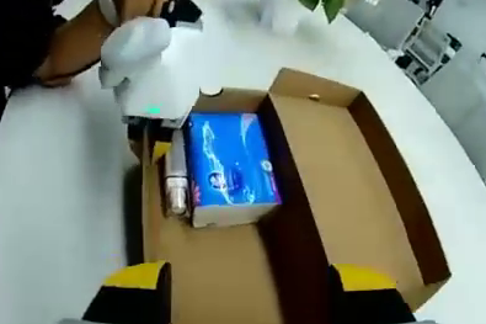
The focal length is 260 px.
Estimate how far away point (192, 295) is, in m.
0.243
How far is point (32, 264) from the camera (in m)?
0.203
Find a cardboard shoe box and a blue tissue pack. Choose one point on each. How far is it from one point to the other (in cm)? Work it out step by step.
Cardboard shoe box: at (250, 287), depth ≈ 26.3 cm
Blue tissue pack: at (231, 170), depth ≈ 28.4 cm
Difference in the image plane ≈ 13.4 cm
Depth difference = 28.4 − 26.3 = 2.1 cm
Distance = √(difference in the image plane² + depth difference²) = √(13.4² + 2.1²) = 13.6 cm
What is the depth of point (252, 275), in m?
0.273
